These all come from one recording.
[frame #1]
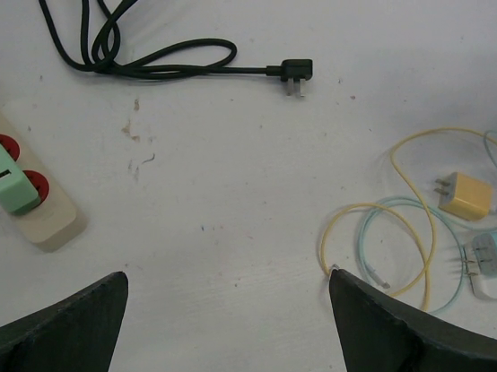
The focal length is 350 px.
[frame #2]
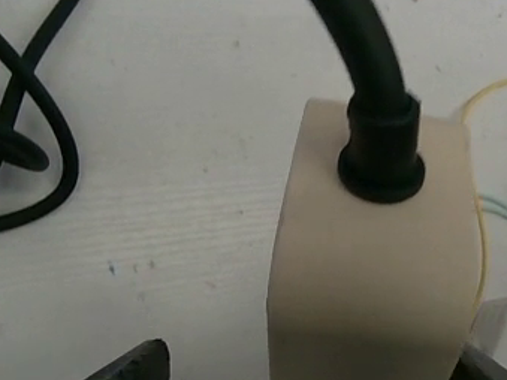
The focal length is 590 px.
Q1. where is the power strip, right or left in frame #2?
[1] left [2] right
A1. [2]

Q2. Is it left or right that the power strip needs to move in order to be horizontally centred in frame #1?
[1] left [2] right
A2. [2]

